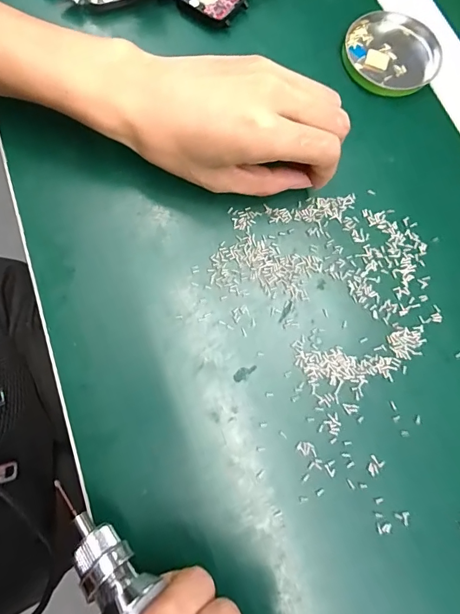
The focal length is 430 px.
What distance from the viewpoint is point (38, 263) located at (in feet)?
0.807

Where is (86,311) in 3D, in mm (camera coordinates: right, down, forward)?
(-85, 2, 246)

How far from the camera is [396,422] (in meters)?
0.264

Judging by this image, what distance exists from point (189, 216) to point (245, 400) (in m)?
0.112

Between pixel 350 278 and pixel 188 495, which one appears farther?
pixel 350 278

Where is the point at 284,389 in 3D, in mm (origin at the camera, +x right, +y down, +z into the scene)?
(29, 43, 257)

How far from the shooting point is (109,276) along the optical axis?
25.0 centimetres

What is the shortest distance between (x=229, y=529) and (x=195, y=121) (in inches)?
8.22

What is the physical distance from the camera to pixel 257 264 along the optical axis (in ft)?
0.862

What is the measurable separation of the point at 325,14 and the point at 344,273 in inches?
7.72

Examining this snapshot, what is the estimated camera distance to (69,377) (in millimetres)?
241

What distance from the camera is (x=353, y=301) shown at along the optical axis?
26.8cm

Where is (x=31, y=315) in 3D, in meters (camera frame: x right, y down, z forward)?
(-0.173, 0.007, 0.359)

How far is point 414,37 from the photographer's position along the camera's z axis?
0.973 ft

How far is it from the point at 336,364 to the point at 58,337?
159 millimetres

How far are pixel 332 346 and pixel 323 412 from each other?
0.036 m

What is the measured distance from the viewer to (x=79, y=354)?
0.799ft

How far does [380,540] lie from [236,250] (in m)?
0.165

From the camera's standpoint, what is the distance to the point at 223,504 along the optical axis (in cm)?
24.6
